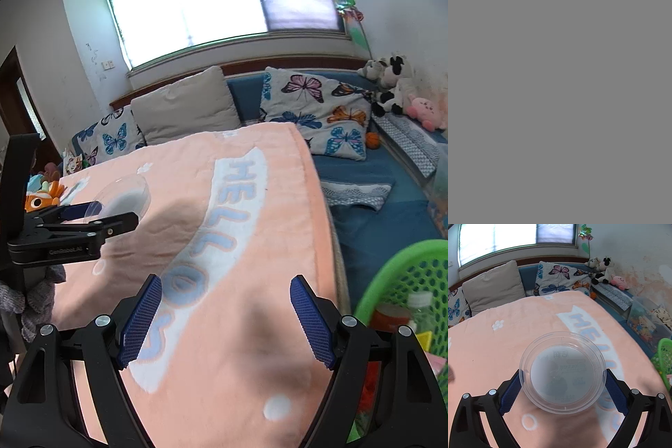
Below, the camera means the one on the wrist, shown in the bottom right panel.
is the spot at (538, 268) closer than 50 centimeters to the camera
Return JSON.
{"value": false}
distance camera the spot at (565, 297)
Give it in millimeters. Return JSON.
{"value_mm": 387}
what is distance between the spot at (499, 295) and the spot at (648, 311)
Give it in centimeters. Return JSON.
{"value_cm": 117.6}
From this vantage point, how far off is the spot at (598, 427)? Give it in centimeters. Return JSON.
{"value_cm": 11.2}
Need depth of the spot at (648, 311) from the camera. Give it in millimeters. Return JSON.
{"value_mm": 523}
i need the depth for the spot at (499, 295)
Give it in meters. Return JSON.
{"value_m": 0.789}
